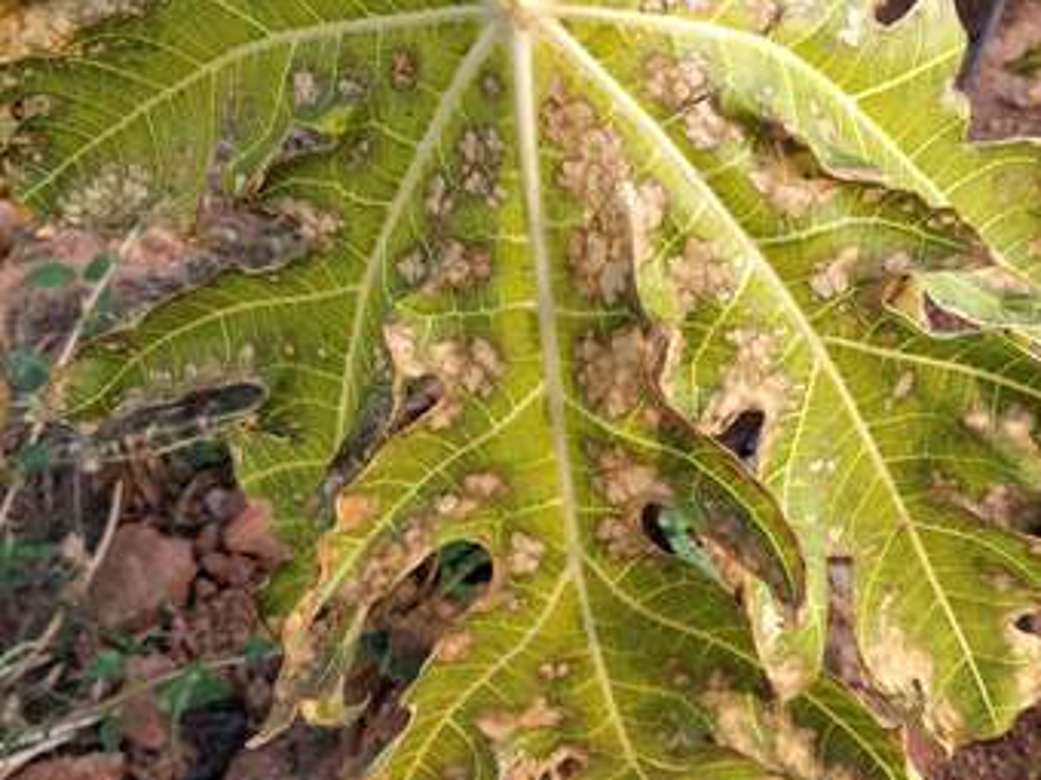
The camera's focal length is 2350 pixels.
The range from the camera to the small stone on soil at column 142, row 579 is 112 cm.
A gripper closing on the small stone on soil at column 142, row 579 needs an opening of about 5 cm.
